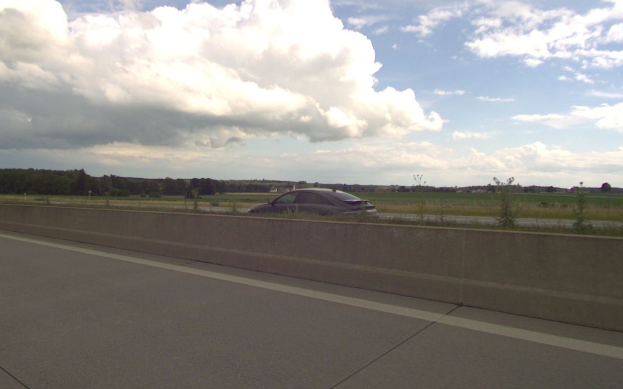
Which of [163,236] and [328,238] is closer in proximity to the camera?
[328,238]

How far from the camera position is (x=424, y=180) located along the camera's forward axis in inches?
301

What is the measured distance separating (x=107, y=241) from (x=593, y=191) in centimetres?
994

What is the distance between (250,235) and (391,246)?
2.73m

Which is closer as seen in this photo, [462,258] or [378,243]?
[462,258]

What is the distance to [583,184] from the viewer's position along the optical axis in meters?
5.40

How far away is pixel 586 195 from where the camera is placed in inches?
210

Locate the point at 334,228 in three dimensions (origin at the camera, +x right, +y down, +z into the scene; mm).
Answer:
(345, 508, 6778)

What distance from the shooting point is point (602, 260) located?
4.80 metres

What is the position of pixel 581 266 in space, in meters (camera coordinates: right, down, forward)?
(2.84, 0.74, 4.91)

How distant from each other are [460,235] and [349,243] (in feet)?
5.29

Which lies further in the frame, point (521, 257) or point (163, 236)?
point (163, 236)

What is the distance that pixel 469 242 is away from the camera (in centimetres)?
565

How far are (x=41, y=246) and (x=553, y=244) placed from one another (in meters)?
11.2

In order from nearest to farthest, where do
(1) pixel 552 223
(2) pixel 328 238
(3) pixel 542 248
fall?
(3) pixel 542 248 → (1) pixel 552 223 → (2) pixel 328 238

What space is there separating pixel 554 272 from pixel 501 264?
1.72ft

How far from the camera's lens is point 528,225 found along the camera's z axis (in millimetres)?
5662

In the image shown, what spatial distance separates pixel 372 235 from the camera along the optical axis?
6356mm

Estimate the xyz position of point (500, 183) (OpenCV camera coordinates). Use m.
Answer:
(2.96, -0.18, 7.14)

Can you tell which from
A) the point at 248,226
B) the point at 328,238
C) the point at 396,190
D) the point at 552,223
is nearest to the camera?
the point at 552,223

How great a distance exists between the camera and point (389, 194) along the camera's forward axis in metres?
12.2

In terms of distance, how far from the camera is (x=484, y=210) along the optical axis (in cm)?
1084

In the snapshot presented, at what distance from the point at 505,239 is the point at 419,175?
7.97 feet
